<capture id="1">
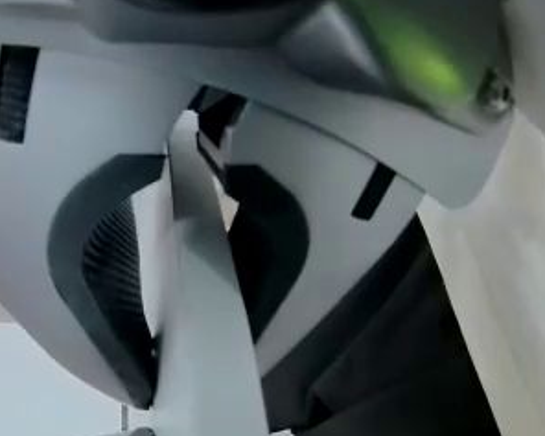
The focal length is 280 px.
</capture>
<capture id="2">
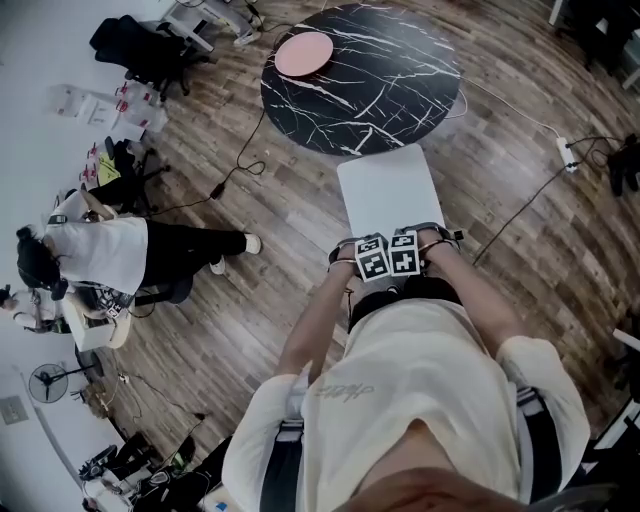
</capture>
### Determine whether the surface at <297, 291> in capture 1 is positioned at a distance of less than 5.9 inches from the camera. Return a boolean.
True

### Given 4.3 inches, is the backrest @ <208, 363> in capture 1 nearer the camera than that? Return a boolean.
True

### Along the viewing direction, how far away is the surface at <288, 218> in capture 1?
~3.0 inches

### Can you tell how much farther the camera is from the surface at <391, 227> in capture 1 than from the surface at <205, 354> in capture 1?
~1.2 inches

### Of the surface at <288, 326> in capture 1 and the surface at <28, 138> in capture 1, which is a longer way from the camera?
The surface at <288, 326> in capture 1

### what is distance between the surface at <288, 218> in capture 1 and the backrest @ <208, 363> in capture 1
~1.6 inches

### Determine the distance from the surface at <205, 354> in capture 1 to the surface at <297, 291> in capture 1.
~1.5 inches

